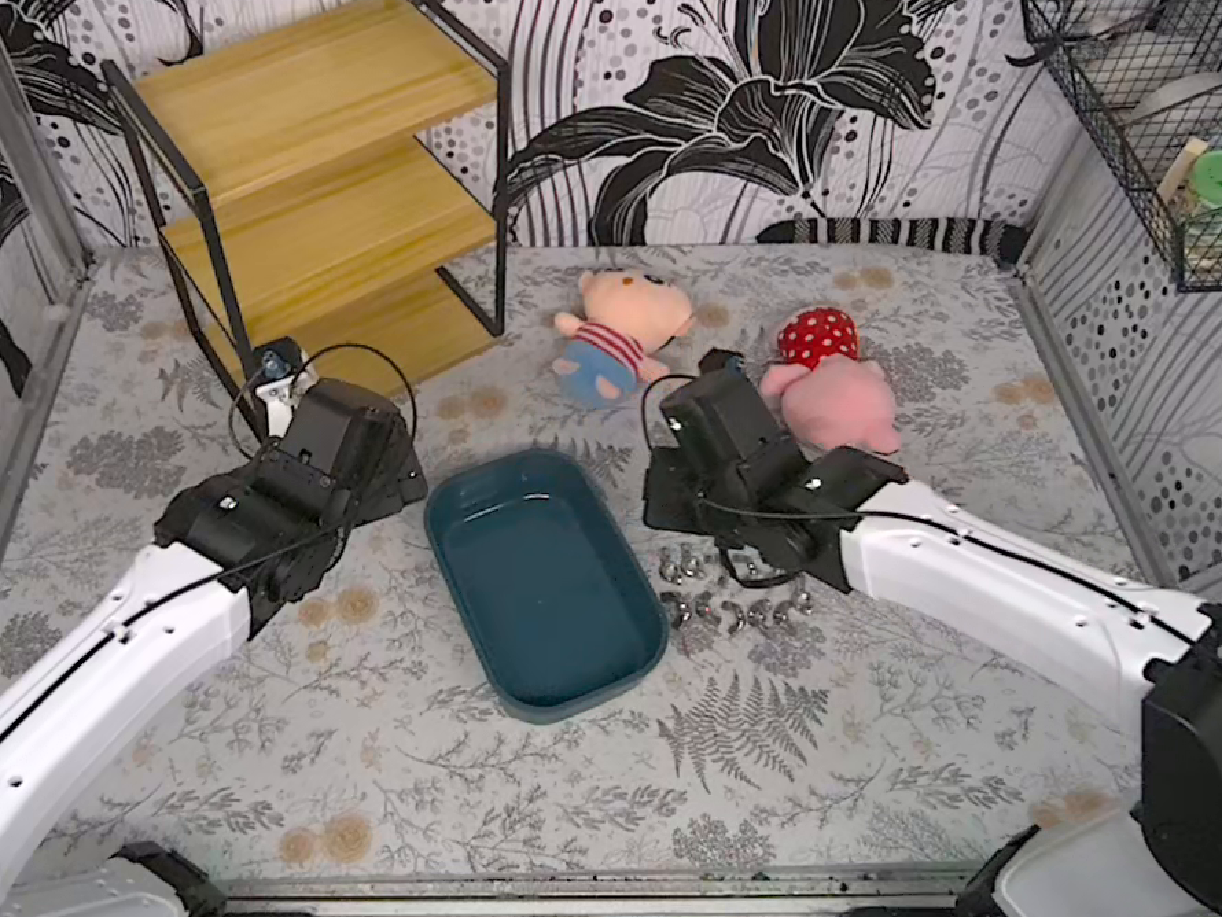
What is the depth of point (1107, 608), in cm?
48.8
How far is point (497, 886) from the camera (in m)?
0.808
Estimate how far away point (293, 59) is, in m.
0.929
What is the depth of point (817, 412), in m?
1.002
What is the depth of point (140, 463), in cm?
104.9
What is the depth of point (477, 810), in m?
0.827
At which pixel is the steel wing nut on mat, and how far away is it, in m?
(683, 569), 0.962 m
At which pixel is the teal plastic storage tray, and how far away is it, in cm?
(562, 621), 92.8 cm
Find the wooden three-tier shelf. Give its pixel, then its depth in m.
(334, 177), 1.084 m
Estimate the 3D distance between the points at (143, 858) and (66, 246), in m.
0.786
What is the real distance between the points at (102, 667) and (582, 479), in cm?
54.3
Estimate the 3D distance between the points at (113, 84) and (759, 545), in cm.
63.9
